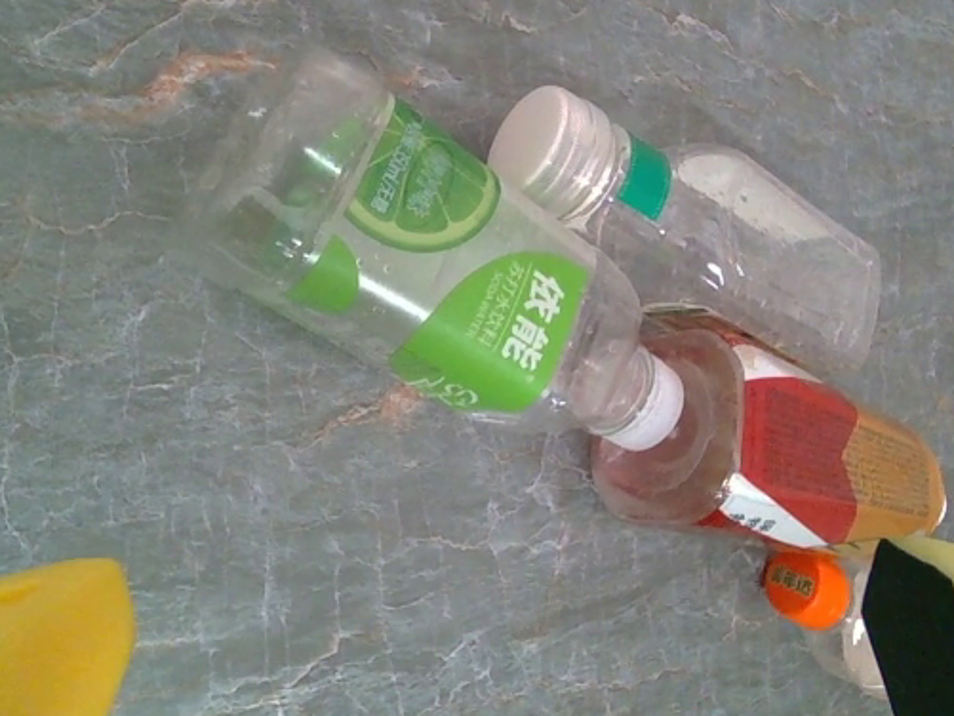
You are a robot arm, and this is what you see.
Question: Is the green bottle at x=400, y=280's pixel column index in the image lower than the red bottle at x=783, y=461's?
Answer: Yes.

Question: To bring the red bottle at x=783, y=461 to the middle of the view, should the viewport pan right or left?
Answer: Right.

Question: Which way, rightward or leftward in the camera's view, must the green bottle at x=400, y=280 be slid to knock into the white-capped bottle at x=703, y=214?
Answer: Rightward.

